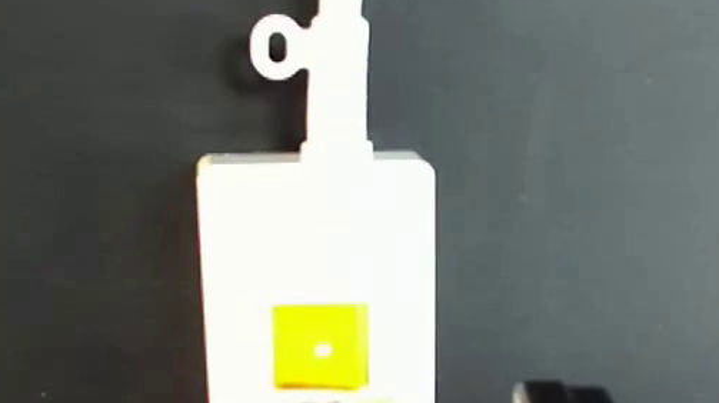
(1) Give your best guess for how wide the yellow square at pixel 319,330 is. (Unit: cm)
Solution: Roughly 2 centimetres.
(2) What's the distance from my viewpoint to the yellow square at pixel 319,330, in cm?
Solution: Somewhere near 23 centimetres.
